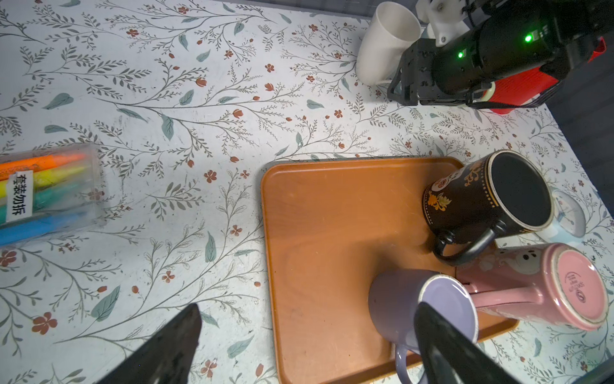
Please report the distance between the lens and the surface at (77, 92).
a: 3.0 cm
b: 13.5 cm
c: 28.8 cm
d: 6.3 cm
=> c: 28.8 cm
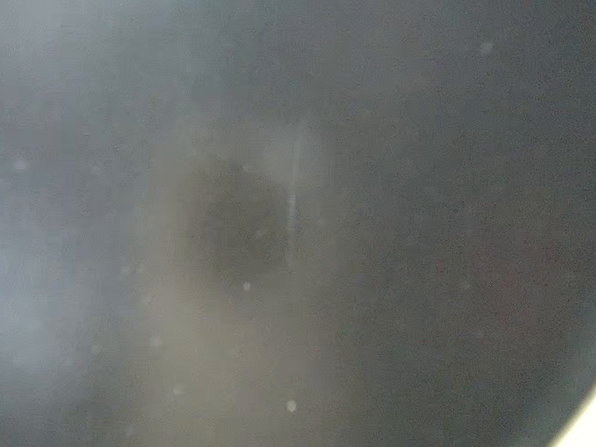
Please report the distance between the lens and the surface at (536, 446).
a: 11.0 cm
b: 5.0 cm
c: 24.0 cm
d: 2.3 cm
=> b: 5.0 cm
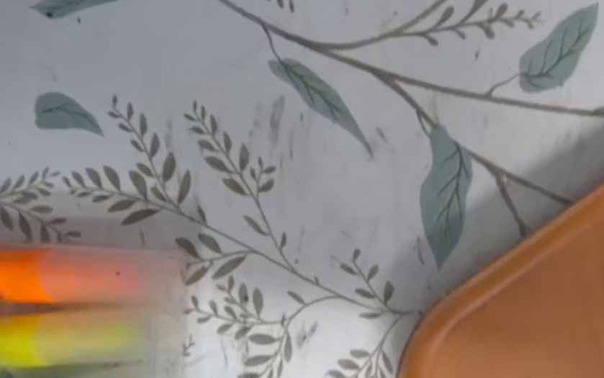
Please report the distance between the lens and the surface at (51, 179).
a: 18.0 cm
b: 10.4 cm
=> a: 18.0 cm
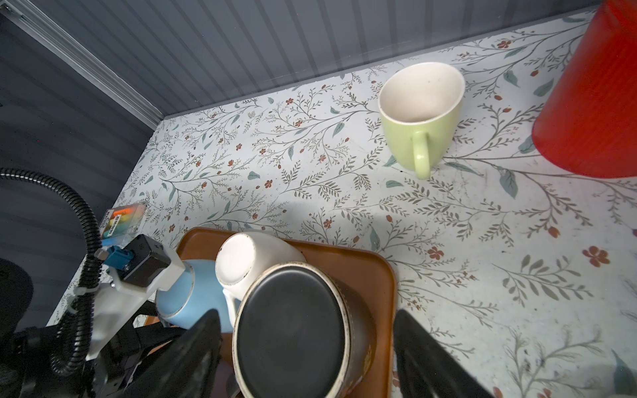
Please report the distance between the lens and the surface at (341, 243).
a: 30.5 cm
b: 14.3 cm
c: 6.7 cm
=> a: 30.5 cm
